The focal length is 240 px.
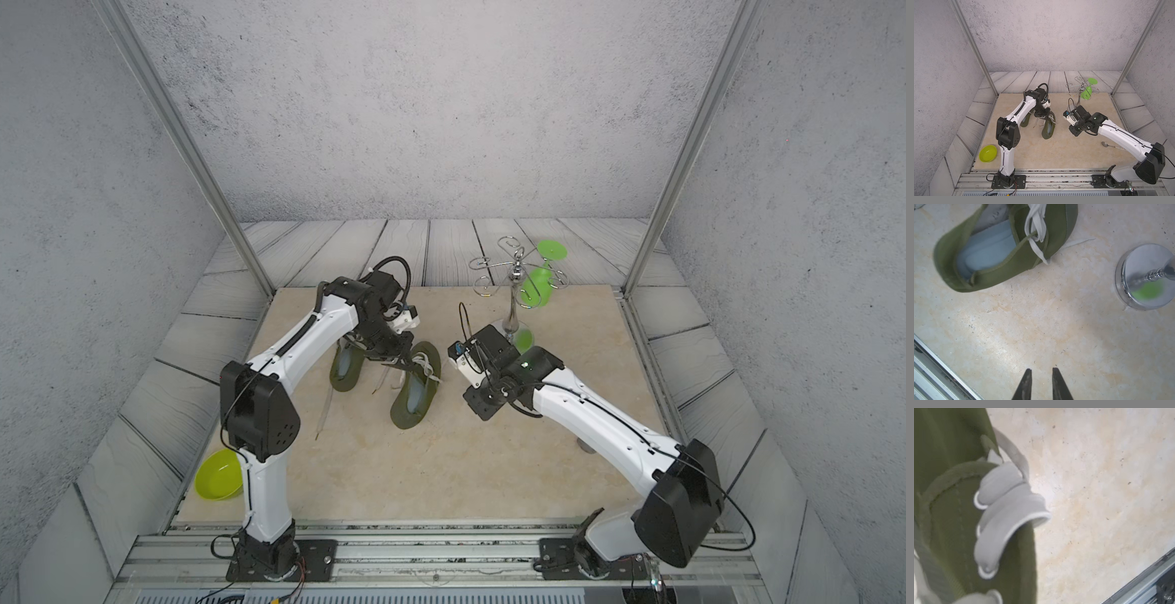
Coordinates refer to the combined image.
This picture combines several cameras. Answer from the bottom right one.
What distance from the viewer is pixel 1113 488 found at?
0.330m

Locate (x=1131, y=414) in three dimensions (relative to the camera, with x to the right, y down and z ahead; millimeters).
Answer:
(97, -100, 302)

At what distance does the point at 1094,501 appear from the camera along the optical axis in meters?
0.318

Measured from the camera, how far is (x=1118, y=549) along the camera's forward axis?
382 millimetres

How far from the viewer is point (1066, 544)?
31.8 cm

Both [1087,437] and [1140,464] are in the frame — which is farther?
[1140,464]

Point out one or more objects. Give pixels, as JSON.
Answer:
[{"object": "white laces", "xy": [1002, 504]}]

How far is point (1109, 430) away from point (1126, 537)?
0.157 metres

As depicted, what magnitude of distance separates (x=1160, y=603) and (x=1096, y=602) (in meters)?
0.154

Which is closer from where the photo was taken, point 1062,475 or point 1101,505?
point 1062,475

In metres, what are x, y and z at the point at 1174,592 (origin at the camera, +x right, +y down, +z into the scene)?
(0.218, 0.139, 0.487)

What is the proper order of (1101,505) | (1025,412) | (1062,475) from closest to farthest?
(1025,412) < (1062,475) < (1101,505)

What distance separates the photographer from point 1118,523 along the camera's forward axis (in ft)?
1.180

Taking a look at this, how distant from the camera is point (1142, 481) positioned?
35.8cm

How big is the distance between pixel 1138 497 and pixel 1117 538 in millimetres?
60

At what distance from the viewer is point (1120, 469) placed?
0.326 meters

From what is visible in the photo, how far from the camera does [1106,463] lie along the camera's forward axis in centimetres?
30.8

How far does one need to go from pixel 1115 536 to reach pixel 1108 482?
0.082m
